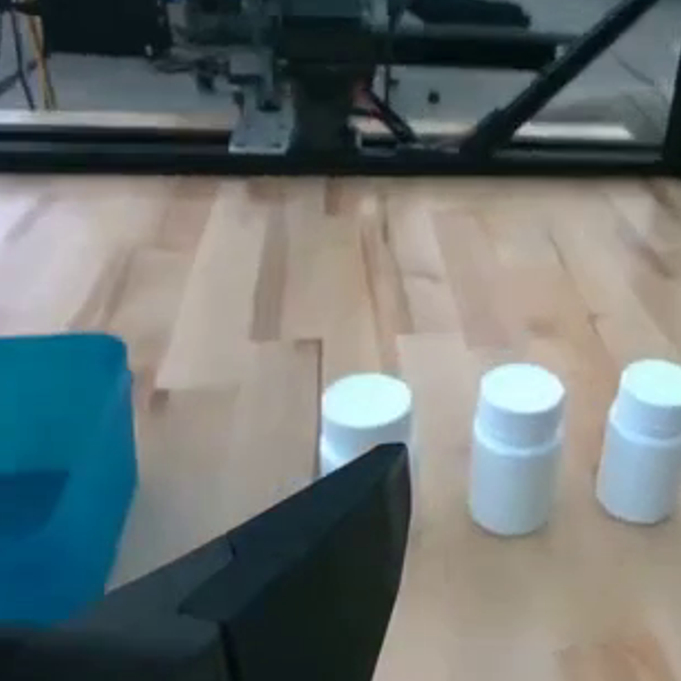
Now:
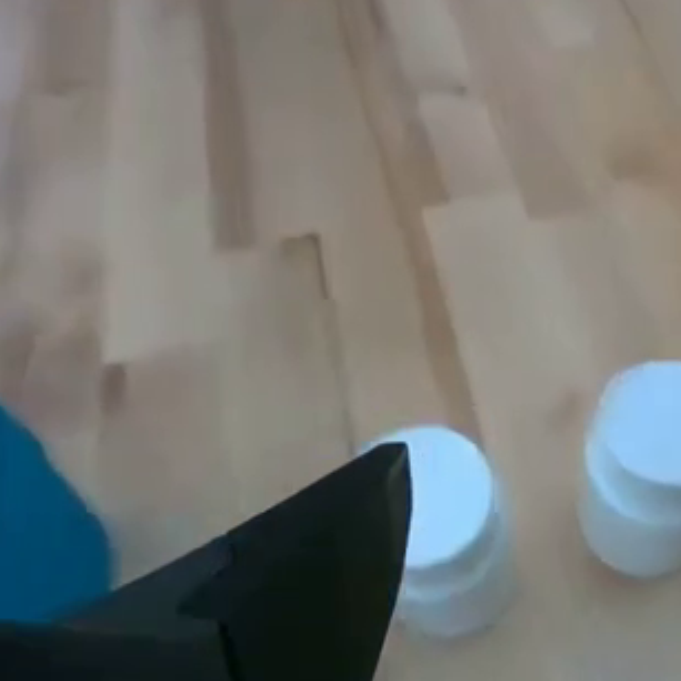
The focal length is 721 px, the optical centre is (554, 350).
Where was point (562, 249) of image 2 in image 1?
[487, 365]
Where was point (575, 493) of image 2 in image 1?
[468, 490]
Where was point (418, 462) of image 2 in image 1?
[369, 394]
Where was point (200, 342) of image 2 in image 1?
[226, 385]
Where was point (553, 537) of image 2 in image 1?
[447, 511]
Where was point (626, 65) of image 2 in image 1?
[552, 278]
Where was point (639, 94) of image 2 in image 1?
[558, 293]
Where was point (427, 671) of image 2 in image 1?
hidden
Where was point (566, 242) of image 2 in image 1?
[491, 362]
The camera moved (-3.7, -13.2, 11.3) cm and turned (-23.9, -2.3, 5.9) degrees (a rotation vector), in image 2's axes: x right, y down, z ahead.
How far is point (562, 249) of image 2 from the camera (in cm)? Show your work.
Same point in image 1: (487, 365)
Lens distortion: small
Corrected for the turn = (487, 365) rotated by (23.9, 2.3, -5.9) degrees = (498, 55)
Disparity in y = 55 − 249 = -194 px
Pixels from centre = 55 − 350 = -295 px
Depth = (focal length × move down − pixels from centre × move ahead) / disparity = (721 × (-13.2) − (-295) × 11.3) / (-194) = (-9517.2 − (-3333.5)) / (-194) = -6183.7 / (-194) = 31.9 cm
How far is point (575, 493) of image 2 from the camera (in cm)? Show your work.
Same point in image 1: (468, 490)
Lens distortion: small
Corrected for the turn = (468, 490) rotated by (23.9, 2.3, -5.9) degrees = (496, 192)
Disparity in y = 192 − 493 = -301 px
Pixels from centre = 192 − 350 = -158 px
Depth = (focal length × move down − pixels from centre × move ahead) / disparity = (721 × (-13.2) − (-158) × 11.3) / (-301) = (-9517.2 − (-1785.4)) / (-301) = -7731.8 / (-301) = 25.7 cm
